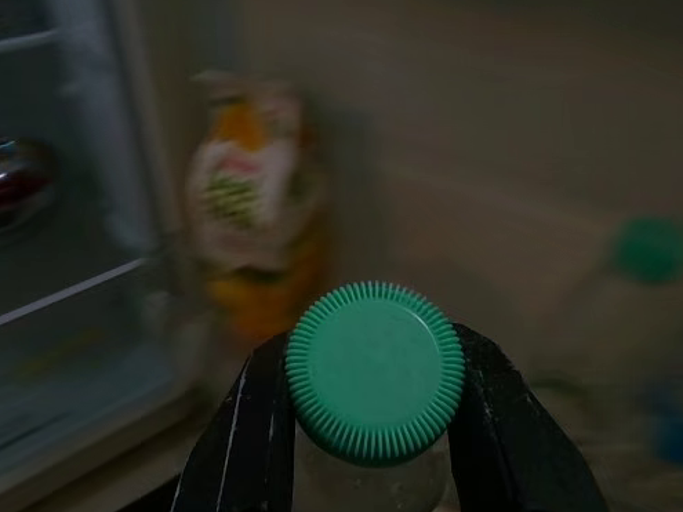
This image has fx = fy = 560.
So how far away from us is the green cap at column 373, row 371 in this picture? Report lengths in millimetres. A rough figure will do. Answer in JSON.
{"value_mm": 87}
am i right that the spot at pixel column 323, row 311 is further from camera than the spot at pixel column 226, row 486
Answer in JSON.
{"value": true}
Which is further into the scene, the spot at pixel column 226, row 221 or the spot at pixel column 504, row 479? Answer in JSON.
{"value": "spot at pixel column 226, row 221"}
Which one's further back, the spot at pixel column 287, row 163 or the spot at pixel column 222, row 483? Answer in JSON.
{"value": "spot at pixel column 287, row 163"}
